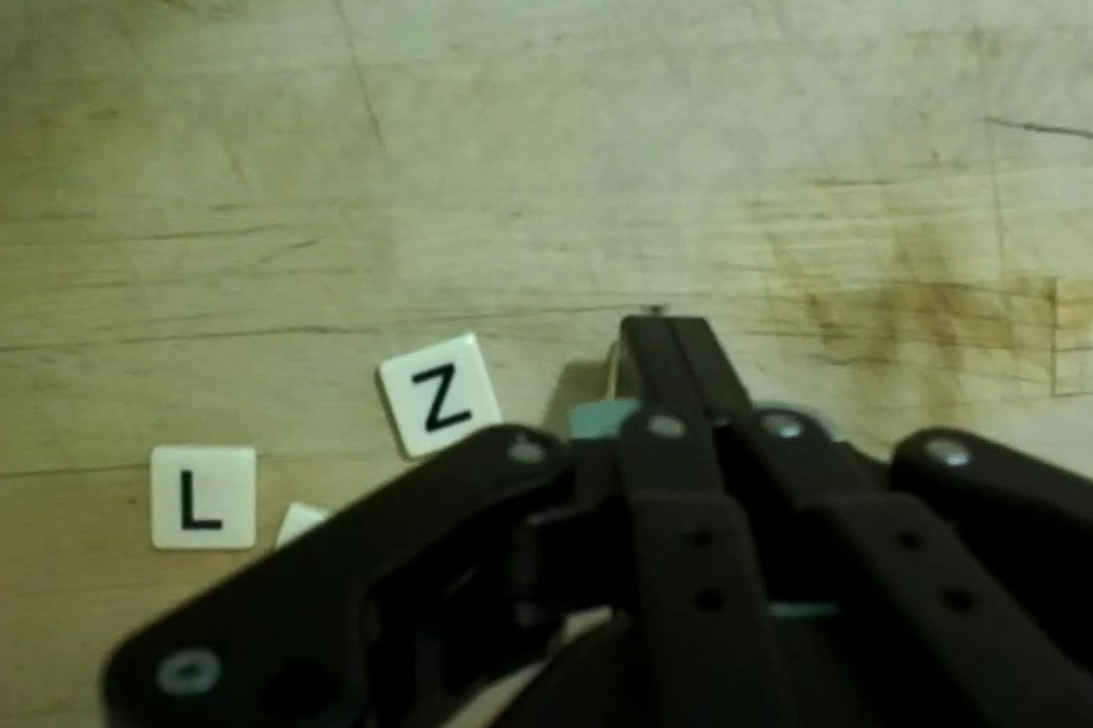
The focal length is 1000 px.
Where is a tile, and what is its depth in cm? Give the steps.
Location: (201, 476)
Edge pixels: (150, 497), (256, 497)
Size in pixels = 256 - 150 = 106 px
Actual size ≈ 1.9 cm
Depth = focal length · actual size / size in pixels = 1000 · 1.9 / 106 = 17.9 cm
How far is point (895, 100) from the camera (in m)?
0.185
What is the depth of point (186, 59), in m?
0.177
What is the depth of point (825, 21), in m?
0.183
